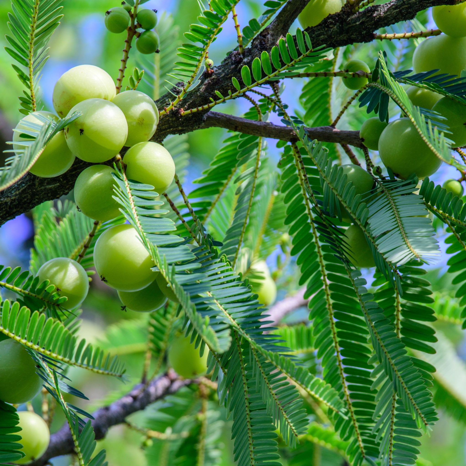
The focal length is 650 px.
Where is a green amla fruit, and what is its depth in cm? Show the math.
Pixel: (51, 151)
Opposite edges: (25, 116), (62, 173)
Size in pixels = sqrt((62 - 25)^2 + (173 - 116)^2) = 68 px
True size: about 3.0 cm
Distance = focal length * true size / size in pixels = 650 * 3.0 / 68 = 28.7 cm
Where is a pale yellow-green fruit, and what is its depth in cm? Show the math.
Pixel: (123, 259)
Opposite edges: (106, 230), (140, 289)
Size in pixels = sqrt((140 - 106)^2 + (289 - 230)^2) = 68 px
True size: about 2.9 cm
Distance = focal length * true size / size in pixels = 650 * 2.9 / 68 = 27.7 cm
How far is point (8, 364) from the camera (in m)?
0.298
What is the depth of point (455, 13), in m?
0.302
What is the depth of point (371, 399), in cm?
32.9
